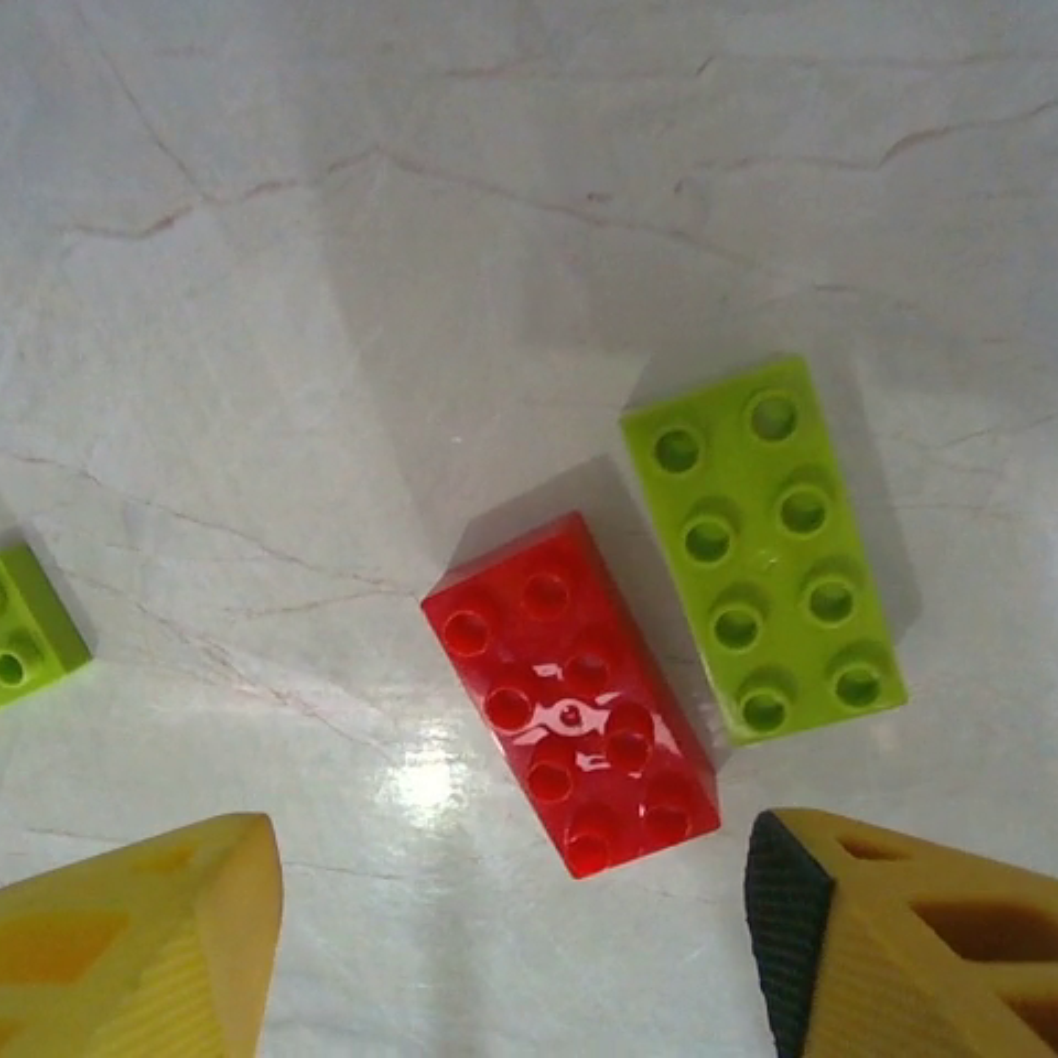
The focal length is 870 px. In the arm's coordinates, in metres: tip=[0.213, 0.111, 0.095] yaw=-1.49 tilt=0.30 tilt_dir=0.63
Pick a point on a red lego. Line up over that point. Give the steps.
Red lego: pixel (538, 633)
Going straight down, the gripper lands at: (570, 655)
Error right in the image: about -0.006 m
Error up in the image: about 0.003 m
Image right, in the arm's axes = (cos(yaw), sin(yaw)) = (cos(-1.49), sin(-1.49)) = (0.081, -0.997)
Image up, in the arm's axes = (-sin(yaw), cos(yaw)) = (0.997, 0.081)
Move = error right * image right + error up * image up = -0.006 * (0.081, -0.997) + 0.003 * (0.997, 0.081) = (0.003, 0.006) m
New position = tip + move = (0.213, 0.111) + (0.003, 0.006) = (0.216, 0.117) m
Distance to move = sqrt(0.003^2 + 0.006^2) = 0.007 m
Already lined up (within 0.02 m)? 0.007 < 0.02, so yes
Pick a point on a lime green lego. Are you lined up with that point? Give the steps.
Lime green lego: pixel (735, 457)
Going straight down, the gripper lands at: (570, 655)
Error right in the image: about 0.027 m
Error up in the image: about 0.036 m
Image right, in the arm's axes = (cos(yaw), sin(yaw)) = (cos(-1.49), sin(-1.49)) = (0.081, -0.997)
Image up, in the arm's axes = (-sin(yaw), cos(yaw)) = (0.997, 0.081)
Move = error right * image right + error up * image up = 0.027 * (0.081, -0.997) + 0.036 * (0.997, 0.081) = (0.038, -0.024) m
New position = tip + move = (0.213, 0.111) + (0.038, -0.024) = (0.251, 0.087) m
Distance to move = sqrt(0.038^2 + (-0.024)^2) = 0.045 m
Lined up (within 0.02 m)? 0.045 >= 0.02, so no
